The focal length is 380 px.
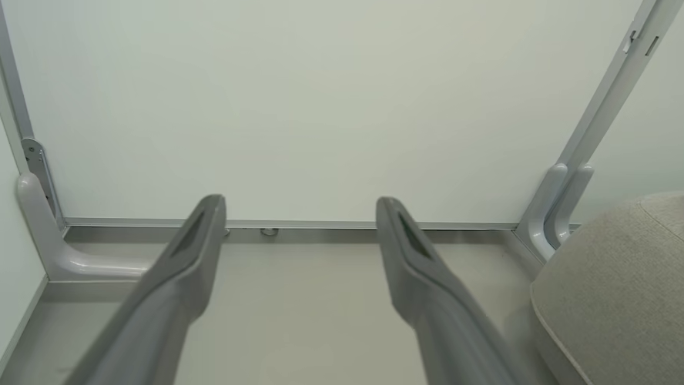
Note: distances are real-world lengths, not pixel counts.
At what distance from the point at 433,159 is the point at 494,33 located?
0.23 metres

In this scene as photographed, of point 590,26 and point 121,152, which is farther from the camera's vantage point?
point 590,26

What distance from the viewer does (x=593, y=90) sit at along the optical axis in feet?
2.42

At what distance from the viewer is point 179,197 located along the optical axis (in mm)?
650

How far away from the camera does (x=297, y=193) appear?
27.90 inches

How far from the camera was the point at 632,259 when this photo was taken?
505 millimetres

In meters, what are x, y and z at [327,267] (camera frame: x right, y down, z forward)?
(-0.029, 0.153, 0.774)

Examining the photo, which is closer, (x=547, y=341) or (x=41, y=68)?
(x=41, y=68)

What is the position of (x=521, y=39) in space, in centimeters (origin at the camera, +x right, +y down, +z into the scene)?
(29.1, -24.9, 64.1)

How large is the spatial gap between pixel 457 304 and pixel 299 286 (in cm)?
66.8

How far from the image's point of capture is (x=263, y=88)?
0.57m

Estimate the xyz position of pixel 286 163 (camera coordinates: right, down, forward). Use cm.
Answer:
(-9.8, -5.3, 66.4)

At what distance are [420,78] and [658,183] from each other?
678mm

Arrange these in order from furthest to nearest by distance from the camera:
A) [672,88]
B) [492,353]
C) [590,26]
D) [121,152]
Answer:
[672,88] > [590,26] > [121,152] > [492,353]

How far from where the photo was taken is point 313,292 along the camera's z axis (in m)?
0.71

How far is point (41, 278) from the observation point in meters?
0.50

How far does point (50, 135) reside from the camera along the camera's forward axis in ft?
1.72

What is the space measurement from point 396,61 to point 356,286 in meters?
0.42

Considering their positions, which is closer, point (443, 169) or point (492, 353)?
point (492, 353)

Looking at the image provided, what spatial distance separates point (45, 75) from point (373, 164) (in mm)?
550

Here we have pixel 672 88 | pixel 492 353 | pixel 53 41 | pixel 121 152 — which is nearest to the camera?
pixel 492 353

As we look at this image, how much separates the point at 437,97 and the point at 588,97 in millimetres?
303

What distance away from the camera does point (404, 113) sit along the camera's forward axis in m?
0.67
